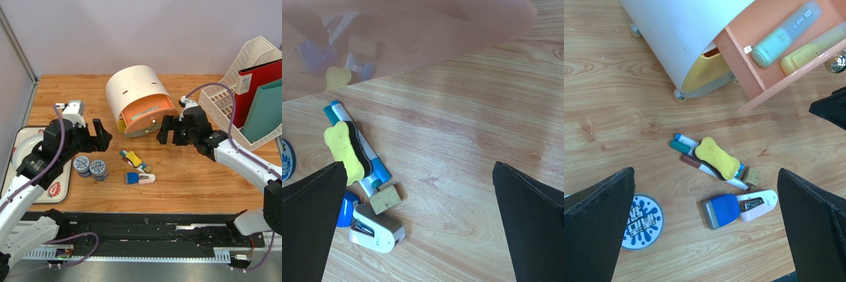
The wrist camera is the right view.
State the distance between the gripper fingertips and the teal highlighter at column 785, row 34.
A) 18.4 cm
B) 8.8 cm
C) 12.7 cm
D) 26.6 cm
A
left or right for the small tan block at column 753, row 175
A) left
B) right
B
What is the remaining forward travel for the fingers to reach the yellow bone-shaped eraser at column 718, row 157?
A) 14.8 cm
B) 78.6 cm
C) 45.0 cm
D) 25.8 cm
A
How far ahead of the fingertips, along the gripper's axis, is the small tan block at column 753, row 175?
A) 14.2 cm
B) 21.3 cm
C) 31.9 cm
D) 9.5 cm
A
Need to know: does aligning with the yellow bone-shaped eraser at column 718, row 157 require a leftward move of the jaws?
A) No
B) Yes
A
